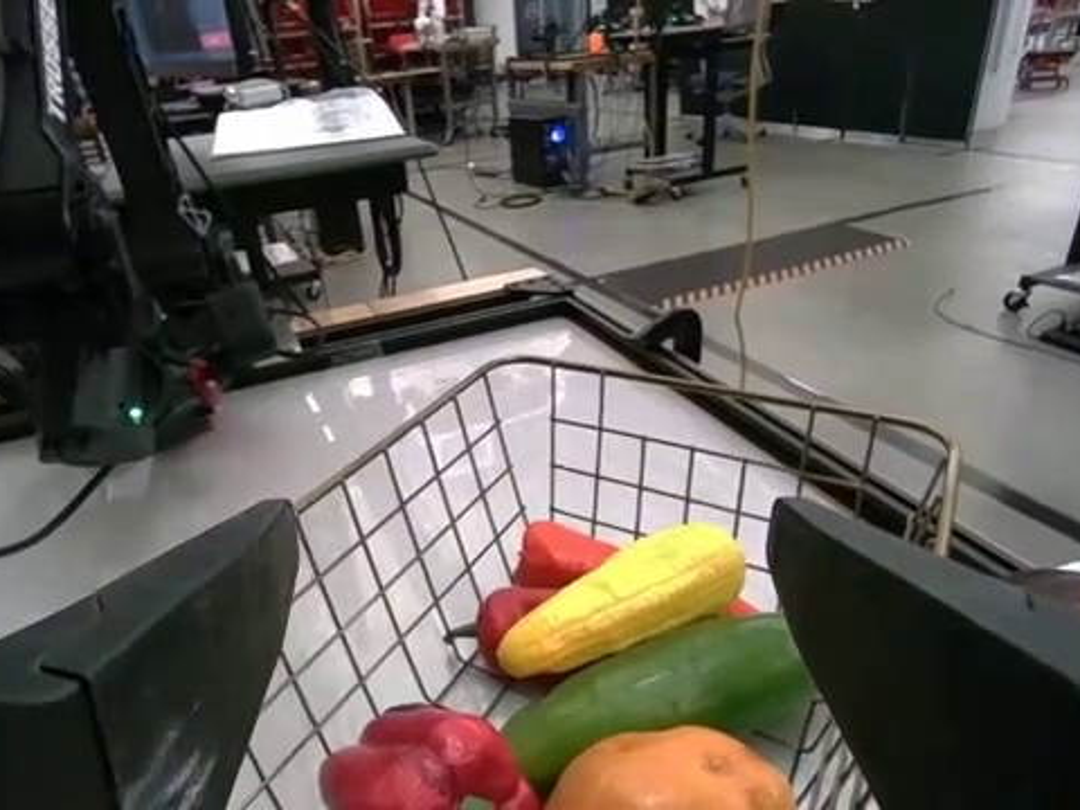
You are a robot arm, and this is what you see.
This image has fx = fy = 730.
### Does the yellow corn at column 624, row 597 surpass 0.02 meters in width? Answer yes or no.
Yes.

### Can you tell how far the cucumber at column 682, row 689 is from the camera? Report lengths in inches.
11.6 inches.

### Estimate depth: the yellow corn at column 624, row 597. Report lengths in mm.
311 millimeters.

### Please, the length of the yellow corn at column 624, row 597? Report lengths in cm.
11.9 centimeters.

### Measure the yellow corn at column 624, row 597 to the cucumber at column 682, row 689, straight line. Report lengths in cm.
4.2 centimeters.

